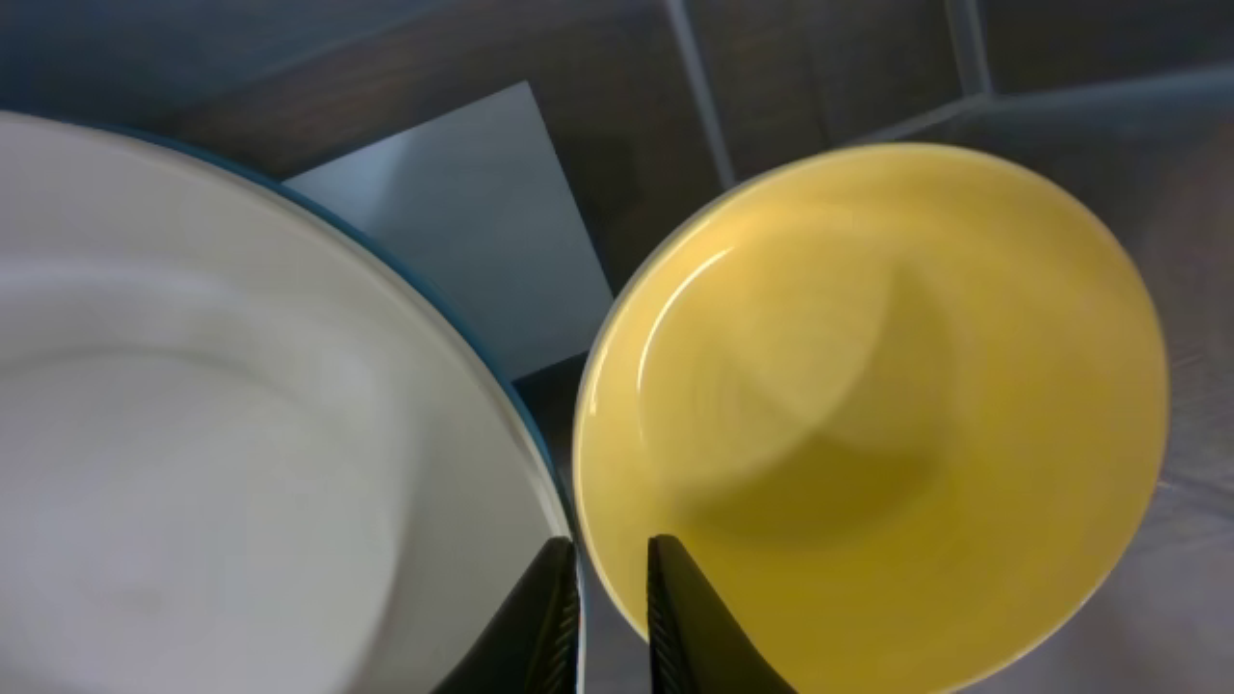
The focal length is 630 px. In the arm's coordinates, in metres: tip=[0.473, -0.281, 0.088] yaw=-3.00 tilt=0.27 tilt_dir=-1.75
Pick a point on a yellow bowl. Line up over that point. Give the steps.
Yellow bowl: pixel (872, 398)
Where the gripper would land: (600, 484)
Offset right in the picture ≈ 0.075 m
Offset up in the picture ≈ 0.007 m
Picture right, in the arm's axes = (cos(yaw), sin(yaw)) = (cos(-3.00), sin(-3.00)) = (-0.990, -0.141)
Picture up, in the arm's axes = (-sin(yaw), cos(yaw)) = (0.141, -0.990)
Move = offset right · picture right + offset up · picture up = 0.075 · (-0.990, -0.141) + 0.007 · (0.141, -0.990) = (-0.073, -0.018) m
Goal = tip + move = (0.473, -0.281) + (-0.073, -0.018) = (0.400, -0.299) m
Length of the move = √((-0.073)² + (-0.018)²) = 0.075 m
Lined up already (within 0.02 m)? 0.075 ≥ 0.02, so no
